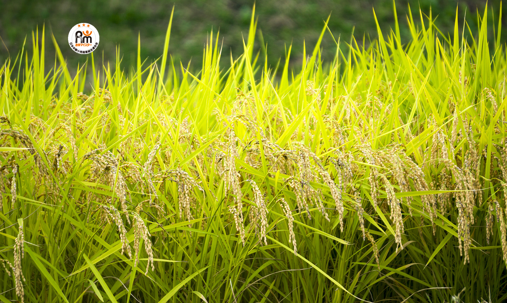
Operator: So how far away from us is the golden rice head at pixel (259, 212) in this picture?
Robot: 89 centimetres.
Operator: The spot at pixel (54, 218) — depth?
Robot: 95 centimetres.
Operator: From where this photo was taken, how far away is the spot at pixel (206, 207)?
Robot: 100 centimetres.
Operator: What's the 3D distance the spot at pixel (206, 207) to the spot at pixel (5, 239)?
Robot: 42 centimetres.
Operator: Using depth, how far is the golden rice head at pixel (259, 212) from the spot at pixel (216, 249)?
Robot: 16 centimetres.
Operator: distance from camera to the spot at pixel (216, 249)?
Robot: 99 centimetres.
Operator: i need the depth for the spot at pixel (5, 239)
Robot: 98 centimetres.
